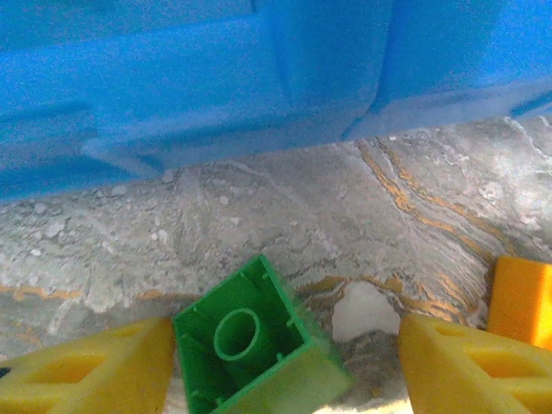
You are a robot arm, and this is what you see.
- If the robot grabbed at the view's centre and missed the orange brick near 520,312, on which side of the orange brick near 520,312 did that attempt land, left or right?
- left
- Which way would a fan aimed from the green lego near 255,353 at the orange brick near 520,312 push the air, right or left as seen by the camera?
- right
